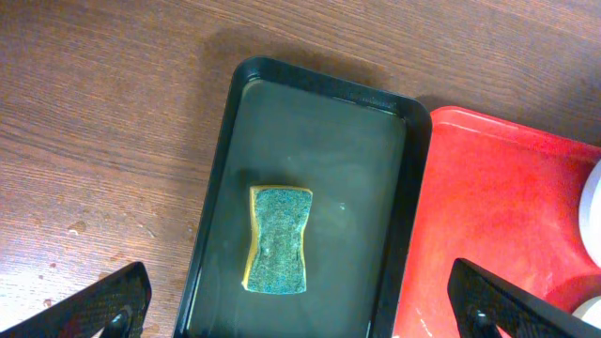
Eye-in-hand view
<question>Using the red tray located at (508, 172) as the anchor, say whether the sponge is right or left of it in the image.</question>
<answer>Left.</answer>
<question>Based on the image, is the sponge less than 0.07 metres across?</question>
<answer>Yes.</answer>
